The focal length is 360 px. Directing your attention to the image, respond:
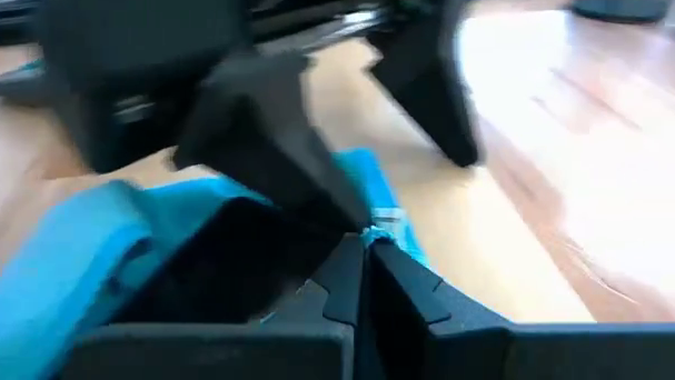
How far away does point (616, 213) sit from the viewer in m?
0.137

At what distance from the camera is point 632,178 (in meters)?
0.152

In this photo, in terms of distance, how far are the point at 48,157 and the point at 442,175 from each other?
0.191 meters

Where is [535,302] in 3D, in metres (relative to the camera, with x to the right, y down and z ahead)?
(0.062, 0.036, 0.112)

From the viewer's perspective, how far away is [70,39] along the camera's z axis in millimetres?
80

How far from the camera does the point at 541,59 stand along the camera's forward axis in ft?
0.785

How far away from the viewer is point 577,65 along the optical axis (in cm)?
23.2

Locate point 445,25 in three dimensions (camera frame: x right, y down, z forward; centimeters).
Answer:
(4.7, -7.3, 15.7)

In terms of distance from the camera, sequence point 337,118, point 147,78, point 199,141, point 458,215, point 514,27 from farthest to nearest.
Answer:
1. point 514,27
2. point 337,118
3. point 458,215
4. point 199,141
5. point 147,78

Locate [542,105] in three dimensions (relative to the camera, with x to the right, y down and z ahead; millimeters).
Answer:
(113, -47, 197)

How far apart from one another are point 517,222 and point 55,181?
7.92 inches

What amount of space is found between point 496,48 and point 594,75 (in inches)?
2.56

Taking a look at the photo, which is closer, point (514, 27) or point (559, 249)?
point (559, 249)

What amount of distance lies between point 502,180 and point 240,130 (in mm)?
110

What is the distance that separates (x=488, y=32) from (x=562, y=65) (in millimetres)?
67

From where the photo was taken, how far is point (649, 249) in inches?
4.91

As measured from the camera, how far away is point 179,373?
0.111 ft

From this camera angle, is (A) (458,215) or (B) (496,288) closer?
(B) (496,288)

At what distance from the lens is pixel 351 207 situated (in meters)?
0.129

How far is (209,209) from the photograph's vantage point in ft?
0.457

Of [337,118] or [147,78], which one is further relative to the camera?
[337,118]

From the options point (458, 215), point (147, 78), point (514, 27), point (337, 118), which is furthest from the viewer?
point (514, 27)

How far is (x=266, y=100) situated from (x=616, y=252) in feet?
0.429
